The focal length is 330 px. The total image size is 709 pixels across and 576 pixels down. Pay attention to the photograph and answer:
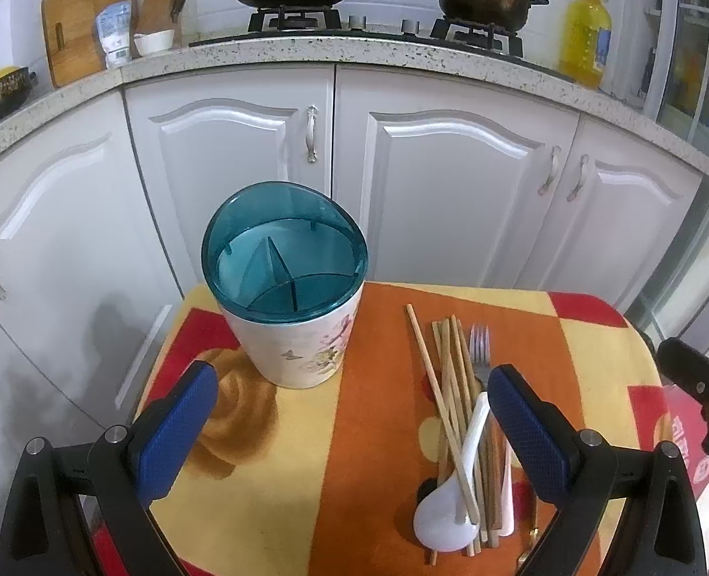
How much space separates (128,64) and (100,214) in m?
0.307

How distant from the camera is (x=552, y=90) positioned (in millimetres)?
399

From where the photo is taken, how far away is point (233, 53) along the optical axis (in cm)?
41.5

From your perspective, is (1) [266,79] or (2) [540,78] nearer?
(2) [540,78]

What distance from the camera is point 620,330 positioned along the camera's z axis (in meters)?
0.347

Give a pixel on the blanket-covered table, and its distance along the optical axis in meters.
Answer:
[384, 464], 0.242 meters

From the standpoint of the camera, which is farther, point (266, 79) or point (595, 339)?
point (266, 79)

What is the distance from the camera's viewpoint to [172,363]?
294mm

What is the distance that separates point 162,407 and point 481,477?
9.93 inches

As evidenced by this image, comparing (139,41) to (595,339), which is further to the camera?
(139,41)

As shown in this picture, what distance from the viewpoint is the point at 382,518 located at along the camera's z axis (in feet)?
0.686

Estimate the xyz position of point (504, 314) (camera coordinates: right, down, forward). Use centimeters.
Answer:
(17.8, 3.2, 36.4)

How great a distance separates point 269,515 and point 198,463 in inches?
2.92

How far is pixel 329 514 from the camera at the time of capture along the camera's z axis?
0.210 meters

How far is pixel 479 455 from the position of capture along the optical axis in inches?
9.57

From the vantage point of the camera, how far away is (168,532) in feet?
0.580

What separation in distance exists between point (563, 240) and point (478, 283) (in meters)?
0.231

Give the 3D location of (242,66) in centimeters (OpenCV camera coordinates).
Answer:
(-19.1, -37.6, 44.8)
